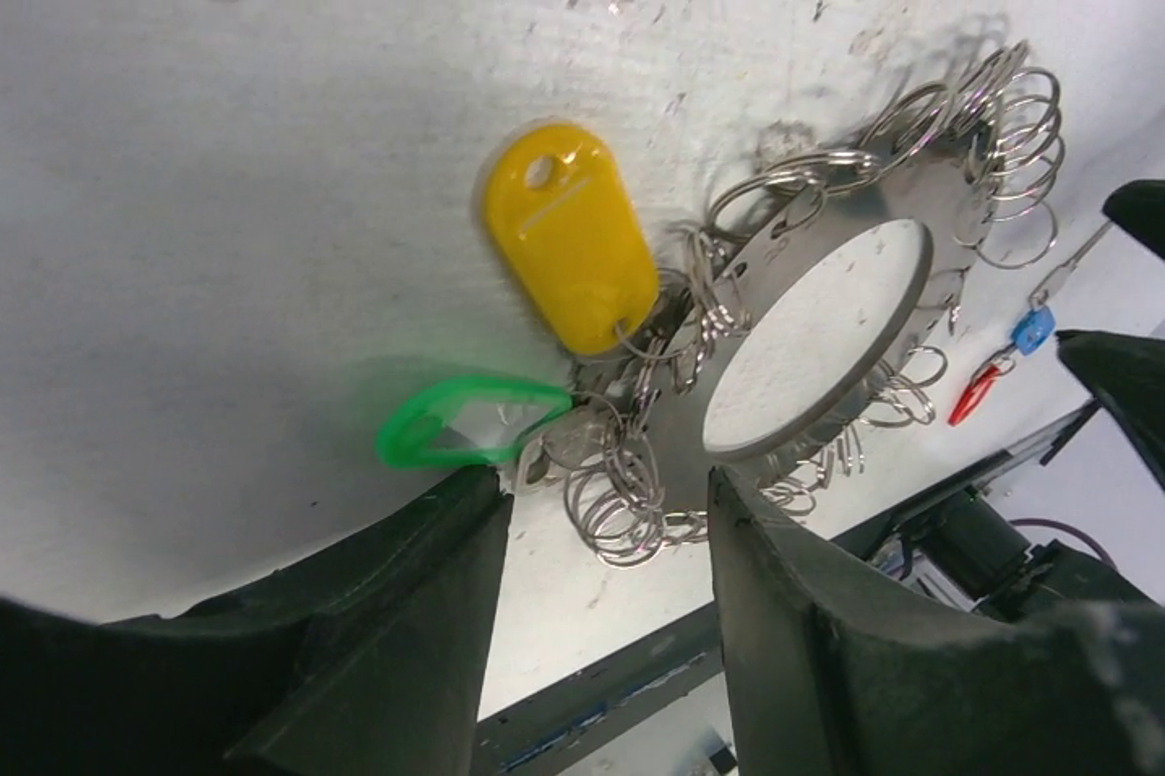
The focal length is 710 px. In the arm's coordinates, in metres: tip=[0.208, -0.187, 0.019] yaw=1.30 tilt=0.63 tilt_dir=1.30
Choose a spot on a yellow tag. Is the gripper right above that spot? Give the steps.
Yellow tag: at (558, 208)
Going straight down, the gripper lands at: (569, 436)
Gap right in the picture ≈ 0.002 m
Gap up in the picture ≈ 0.060 m
Picture right, in the arm's axes = (cos(yaw), sin(yaw)) = (cos(1.30), sin(1.30)) = (0.267, 0.964)
Picture up, in the arm's axes = (-sin(yaw), cos(yaw)) = (-0.964, 0.267)
Move = gap right × picture right + gap up × picture up = 0.002 × (0.267, 0.964) + 0.060 × (-0.964, 0.267) = (-0.057, 0.018) m
Target = tip + move = (0.208, -0.187) + (-0.057, 0.018) = (0.151, -0.169) m
Length of the move = √((-0.057)² + 0.018²) = 0.060 m
Lined up (within 0.02 m)? 0.060 ≥ 0.02, so no
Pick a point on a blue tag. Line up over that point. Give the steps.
Blue tag: at (1036, 325)
Going straight down, the gripper lands at: (569, 436)
Gap right in the picture ≈ 0.258 m
Gap up in the picture ≈ -0.113 m, ignoring height (the point only appears above the landing spot because of the viewpoint)
Picture right, in the arm's axes = (cos(yaw), sin(yaw)) = (cos(1.30), sin(1.30)) = (0.267, 0.964)
Picture up, in the arm's axes = (-sin(yaw), cos(yaw)) = (-0.964, 0.267)
Move = gap right × picture right + gap up × picture up = 0.258 × (0.267, 0.964) + (-0.113) × (-0.964, 0.267) = (0.178, 0.219) m
Target = tip + move = (0.208, -0.187) + (0.178, 0.219) = (0.386, 0.032) m
Length of the move = √(0.178² + 0.219²) = 0.282 m
Lined up before the move (within 0.02 m)? 0.282 ≥ 0.02, so no
